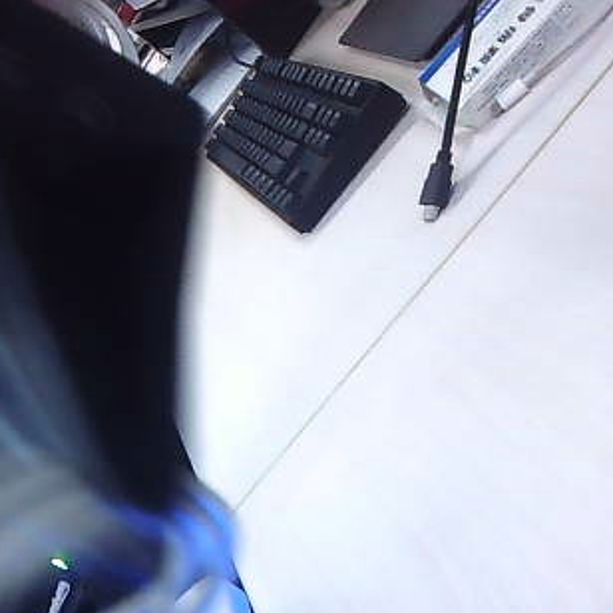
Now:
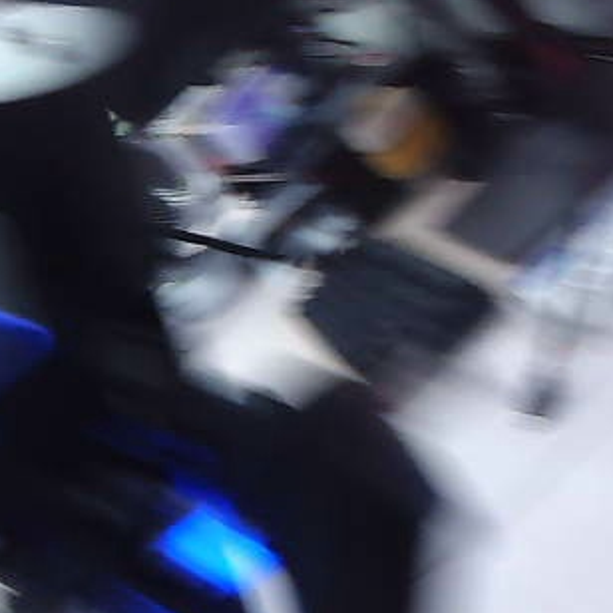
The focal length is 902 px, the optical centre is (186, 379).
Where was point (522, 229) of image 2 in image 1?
[428, 27]
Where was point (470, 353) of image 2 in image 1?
[383, 158]
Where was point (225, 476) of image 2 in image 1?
moved
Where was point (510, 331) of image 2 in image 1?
[420, 126]
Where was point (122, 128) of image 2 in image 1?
moved
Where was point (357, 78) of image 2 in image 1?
out of view
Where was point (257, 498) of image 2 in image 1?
moved
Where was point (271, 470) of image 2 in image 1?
moved
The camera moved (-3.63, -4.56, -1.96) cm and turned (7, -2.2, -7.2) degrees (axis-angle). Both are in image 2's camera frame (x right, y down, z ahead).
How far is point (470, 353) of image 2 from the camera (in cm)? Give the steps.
Same point in image 1: (383, 158)
Lens distortion: small
With the camera's turn undone = (383, 158) rotated by (-7, 2.2, 7.2) degrees = (434, 298)
Parallax in y = 298 − 353 = -55 px
Pixels from centre = 298 − 379 = -81 px
Depth = (focal length × move down − pixels from centre × move ahead) / parallax = (902 × (-4.56) − (-81) × (-1.96)) / (-55) = (-4113.12 − 158.76) / (-55) = -4271.88 / (-55) = 77.7 cm
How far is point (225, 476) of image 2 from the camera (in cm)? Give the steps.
Same point in image 1: it moved, so can't triangulate
Estimated depth ≈ 18.0 cm
